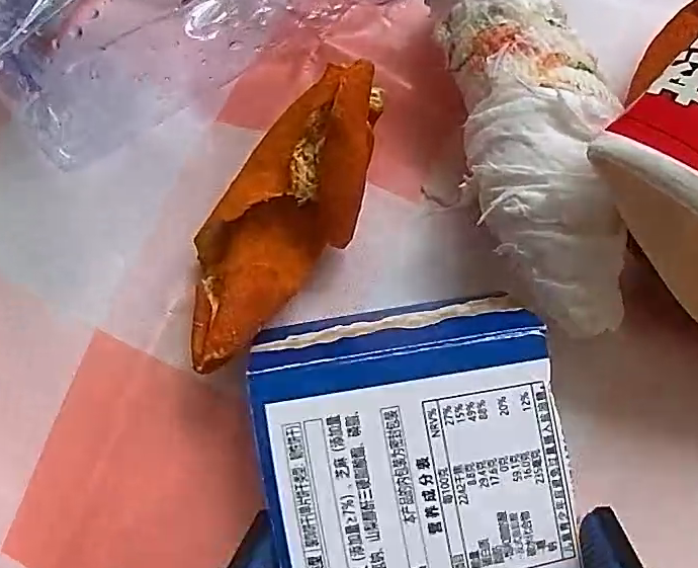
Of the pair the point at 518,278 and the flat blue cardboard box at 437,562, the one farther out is the point at 518,278.
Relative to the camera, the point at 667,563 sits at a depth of 0.120 meters.
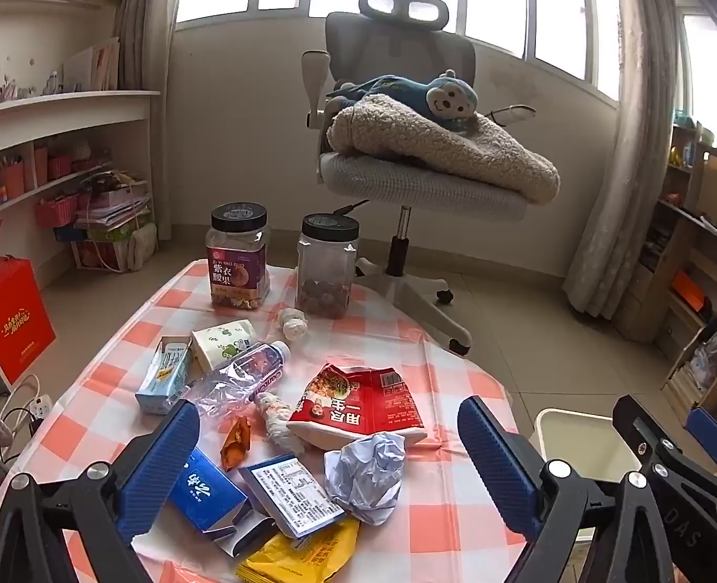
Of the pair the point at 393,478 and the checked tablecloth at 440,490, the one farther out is the checked tablecloth at 440,490.
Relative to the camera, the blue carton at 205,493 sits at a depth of 0.218 meters.
